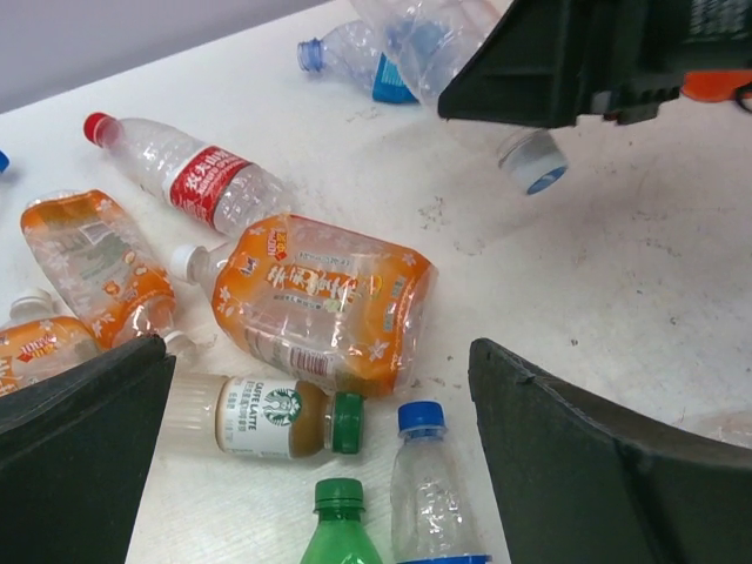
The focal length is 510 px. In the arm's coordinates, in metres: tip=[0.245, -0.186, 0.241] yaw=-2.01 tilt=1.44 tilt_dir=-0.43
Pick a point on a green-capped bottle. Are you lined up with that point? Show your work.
Green-capped bottle: pixel (337, 492)
Where the gripper would land, going straight down: (348, 479)
Offset right in the image ≈ -0.006 m
Offset up in the image ≈ -0.007 m
Image right, in the arm's axes = (cos(yaw), sin(yaw)) = (cos(-2.01), sin(-2.01)) = (-0.425, -0.905)
Image up, in the arm's axes = (-sin(yaw), cos(yaw)) = (0.905, -0.425)
Move = offset right × image right + offset up × image up = -0.006 × (-0.425, -0.905) + (-0.007) × (0.905, -0.425) = (-0.004, 0.008) m
New position = tip + move = (0.245, -0.186) + (-0.004, 0.008) = (0.241, -0.178) m
Length of the move = √((-0.004)² + 0.008²) = 0.009 m
Lined up (within 0.02 m)? 0.009 < 0.02, so yes
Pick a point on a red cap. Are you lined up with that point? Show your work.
Red cap: pixel (92, 123)
Where the gripper would land, going straight down: (348, 479)
Offset right in the image ≈ -0.246 m
Offset up in the image ≈ 0.325 m
Image right, in the arm's axes = (cos(yaw), sin(yaw)) = (cos(-2.01), sin(-2.01)) = (-0.425, -0.905)
Image up, in the arm's axes = (-sin(yaw), cos(yaw)) = (0.905, -0.425)
Move = offset right × image right + offset up × image up = -0.246 × (-0.425, -0.905) + 0.325 × (0.905, -0.425) = (0.399, 0.085) m
New position = tip + move = (0.245, -0.186) + (0.399, 0.085) = (0.644, -0.101) m
Length of the move = √(0.399² + 0.085²) = 0.408 m
Lined up (within 0.02 m)? 0.408 ≥ 0.02, so no
